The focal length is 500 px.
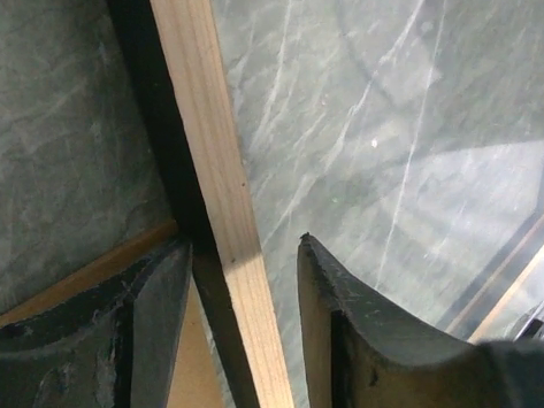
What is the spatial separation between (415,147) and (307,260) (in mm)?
142

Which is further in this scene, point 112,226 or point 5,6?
point 112,226

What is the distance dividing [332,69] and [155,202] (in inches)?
3.19

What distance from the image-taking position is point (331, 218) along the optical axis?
8.29 inches

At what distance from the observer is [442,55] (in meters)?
0.23

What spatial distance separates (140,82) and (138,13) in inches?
0.73

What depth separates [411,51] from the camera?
20.8 cm

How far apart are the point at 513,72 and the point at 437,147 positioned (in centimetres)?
8.3

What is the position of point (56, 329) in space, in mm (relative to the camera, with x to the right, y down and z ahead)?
(-33, 19, 75)

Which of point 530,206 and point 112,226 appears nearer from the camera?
point 112,226

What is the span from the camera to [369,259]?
0.25m

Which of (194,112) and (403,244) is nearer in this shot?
(194,112)

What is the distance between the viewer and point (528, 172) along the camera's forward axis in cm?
37.6

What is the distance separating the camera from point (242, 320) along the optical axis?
154 mm

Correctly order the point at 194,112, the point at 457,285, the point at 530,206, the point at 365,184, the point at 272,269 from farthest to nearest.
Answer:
the point at 530,206 > the point at 457,285 > the point at 365,184 > the point at 272,269 > the point at 194,112

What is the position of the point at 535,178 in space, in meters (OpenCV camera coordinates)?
(0.207, -0.020, 0.393)

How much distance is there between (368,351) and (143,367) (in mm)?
48

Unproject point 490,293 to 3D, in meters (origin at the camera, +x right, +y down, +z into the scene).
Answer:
(0.180, 0.074, 0.416)

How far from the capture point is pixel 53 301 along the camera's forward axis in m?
0.13

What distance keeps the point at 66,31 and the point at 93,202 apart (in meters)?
0.04

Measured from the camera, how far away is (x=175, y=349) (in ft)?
0.42

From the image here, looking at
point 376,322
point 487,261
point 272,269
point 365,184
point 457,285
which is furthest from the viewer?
point 487,261

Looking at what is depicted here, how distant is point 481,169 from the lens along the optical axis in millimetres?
308
